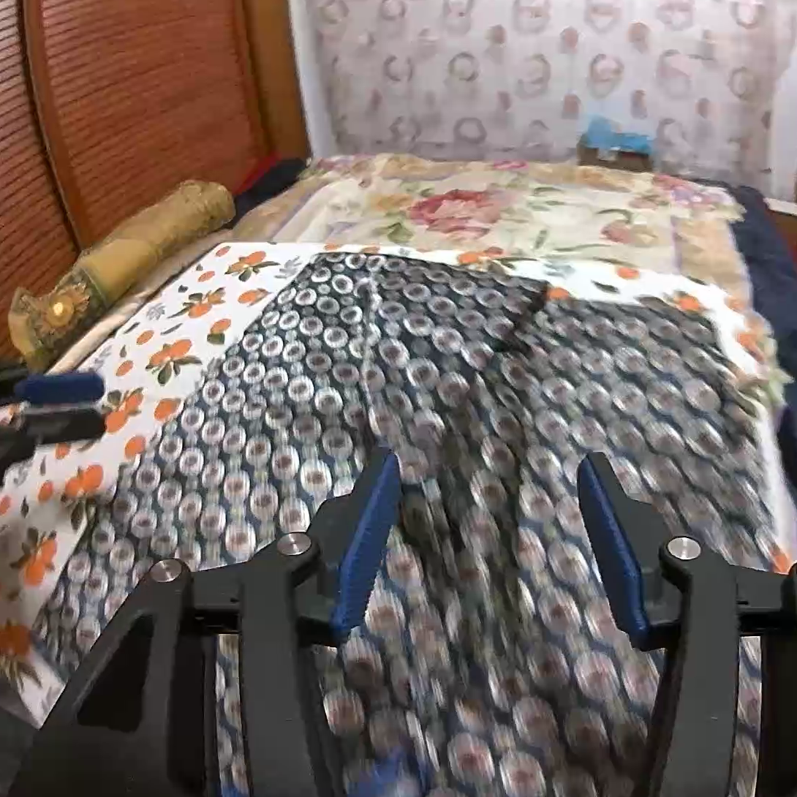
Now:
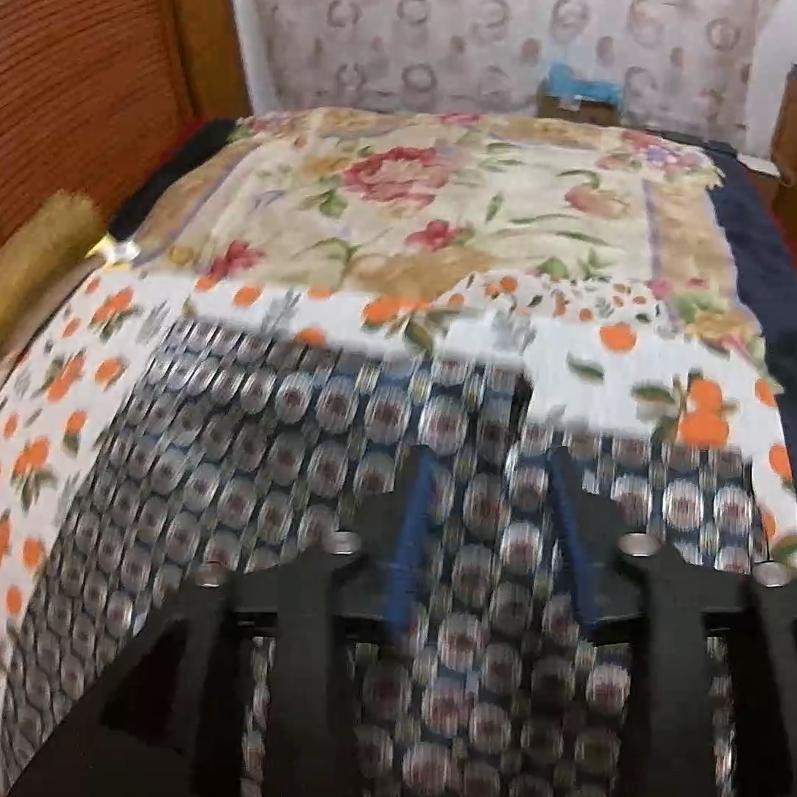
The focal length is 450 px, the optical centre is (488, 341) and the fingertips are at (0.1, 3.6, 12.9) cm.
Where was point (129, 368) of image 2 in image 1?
[272, 293]
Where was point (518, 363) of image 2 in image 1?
[563, 284]
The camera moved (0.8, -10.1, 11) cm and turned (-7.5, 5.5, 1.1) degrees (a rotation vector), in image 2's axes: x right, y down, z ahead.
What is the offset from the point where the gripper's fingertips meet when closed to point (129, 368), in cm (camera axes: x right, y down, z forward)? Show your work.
In image 1: (272, 293)
Lens distortion: too large to triangulate
Depth by eye ≈ 22.0 cm
Right of the camera ≈ -23.1 cm
Down from the camera ≈ 1.8 cm
From the fingertips = (right, down, depth) − fingertips = (-23.1, 1.8, 22.0) − (0.1, 3.6, 12.9) = (-23.2, -1.8, 9.1) cm
Between the fingers? no
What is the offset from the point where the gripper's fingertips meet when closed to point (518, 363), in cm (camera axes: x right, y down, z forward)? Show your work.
In image 1: (563, 284)
Lens distortion: small
Without the rotation = (563, 284) rotated by (7.5, -5.5, -1.1) degrees = (519, 223)
Parallax in y = 223 − 363 = -140 px
Pixels from centre = 223 − 341 = -118 px
Depth = (focal length × move down − pixels from centre × move ahead) / parallax = (450 × (-10.1) − (-118) × 11) / (-140) = (-4545 − (-1298)) / (-140) = -3247 / (-140) = 23.2 cm
Right of the camera = (x − centre x) × depth / focal length = (518 − 488) × 23.2 / 450 = 1.5 cm
Down from the camera = (y − centre y) × depth / focal length = (363 − 341) × 23.2 / 450 = 1.1 cm
From the fingertips = (right, down, depth) − fingertips = (1.5, 1.1, 23.2) − (0.1, 3.6, 12.9) = (1.4, -2.5, 10.3) cm
Between the fingers? no
